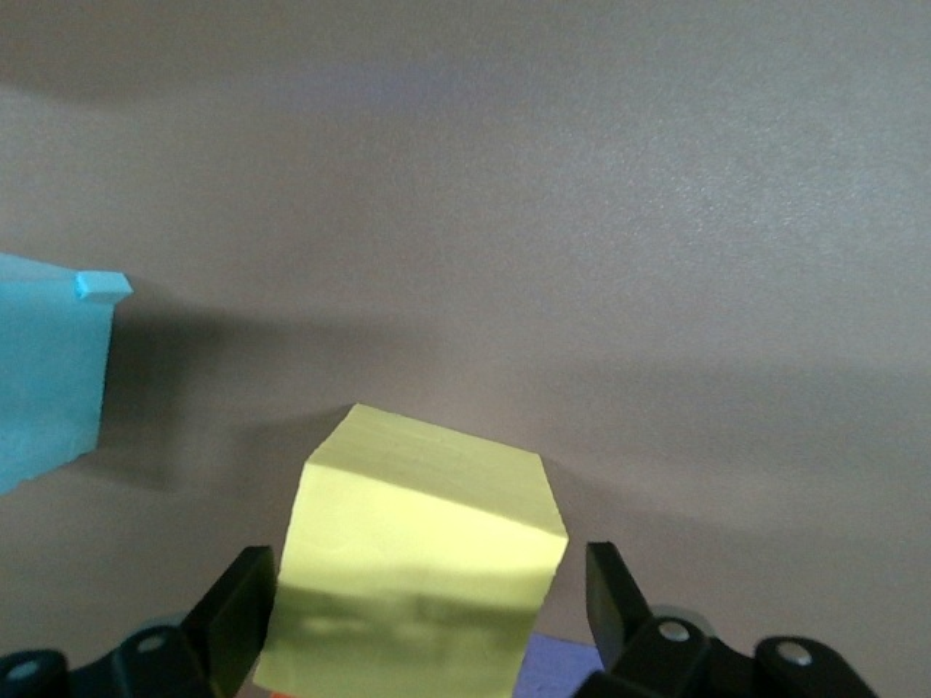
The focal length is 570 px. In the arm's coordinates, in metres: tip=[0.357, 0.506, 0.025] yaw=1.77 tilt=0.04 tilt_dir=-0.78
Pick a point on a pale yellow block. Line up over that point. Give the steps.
Pale yellow block: at (425, 546)
Going straight down, the gripper lands at: (431, 555)
Offset right in the image: about 0.001 m
Offset up in the image: about 0.020 m
Image right, in the arm's axes = (cos(yaw), sin(yaw)) = (cos(1.77), sin(1.77)) = (-0.198, 0.980)
Image up, in the arm's axes = (-sin(yaw), cos(yaw)) = (-0.980, -0.198)
Move = offset right * image right + offset up * image up = 0.001 * (-0.198, 0.980) + 0.020 * (-0.980, -0.198) = (-0.020, -0.003) m
Target = tip + move = (0.357, 0.506) + (-0.020, -0.003) = (0.337, 0.503) m
Distance to move = sqrt((-0.020)^2 + (-0.003)^2) = 0.02022 m
Lined up before the move (within 0.02 m)? 0.02022 >= 0.02, so no
